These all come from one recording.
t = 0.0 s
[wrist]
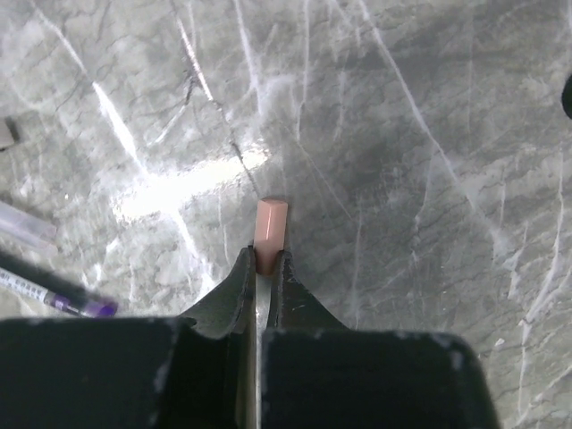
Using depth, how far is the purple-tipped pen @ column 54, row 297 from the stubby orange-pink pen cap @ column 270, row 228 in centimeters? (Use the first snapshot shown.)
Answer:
10.3 centimeters
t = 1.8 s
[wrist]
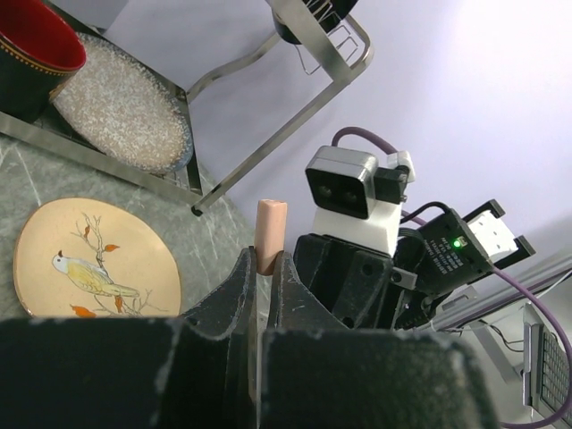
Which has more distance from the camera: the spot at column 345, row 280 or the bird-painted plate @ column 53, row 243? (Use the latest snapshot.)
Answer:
the bird-painted plate @ column 53, row 243
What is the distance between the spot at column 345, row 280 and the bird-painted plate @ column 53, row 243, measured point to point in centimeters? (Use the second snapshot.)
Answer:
34.2 centimeters
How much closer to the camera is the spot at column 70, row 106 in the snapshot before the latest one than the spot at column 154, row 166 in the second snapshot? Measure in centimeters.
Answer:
43.0 centimeters
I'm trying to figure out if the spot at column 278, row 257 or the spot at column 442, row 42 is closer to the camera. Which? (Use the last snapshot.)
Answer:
the spot at column 278, row 257
